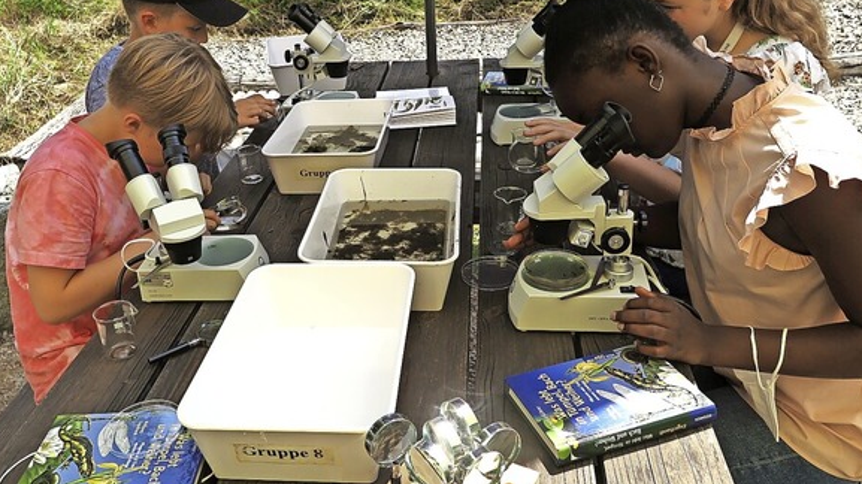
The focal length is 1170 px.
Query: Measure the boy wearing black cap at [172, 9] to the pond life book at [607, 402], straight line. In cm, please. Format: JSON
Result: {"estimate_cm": 130.4}
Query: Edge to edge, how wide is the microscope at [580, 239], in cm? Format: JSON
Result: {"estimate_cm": 16.9}
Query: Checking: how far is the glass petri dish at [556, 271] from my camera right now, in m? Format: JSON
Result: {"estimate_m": 1.612}
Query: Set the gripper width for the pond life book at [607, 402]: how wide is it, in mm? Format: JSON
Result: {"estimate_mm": 120}
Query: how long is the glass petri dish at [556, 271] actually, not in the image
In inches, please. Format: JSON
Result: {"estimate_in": 3.4}
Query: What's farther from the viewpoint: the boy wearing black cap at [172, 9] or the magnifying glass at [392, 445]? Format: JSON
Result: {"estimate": "boy wearing black cap"}
